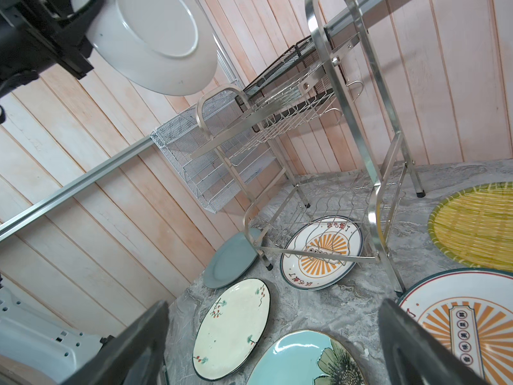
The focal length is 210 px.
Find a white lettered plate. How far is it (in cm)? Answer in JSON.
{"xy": [331, 235], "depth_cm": 54.0}
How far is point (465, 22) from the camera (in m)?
0.39
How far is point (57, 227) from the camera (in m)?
0.62
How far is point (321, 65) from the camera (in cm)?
27.1
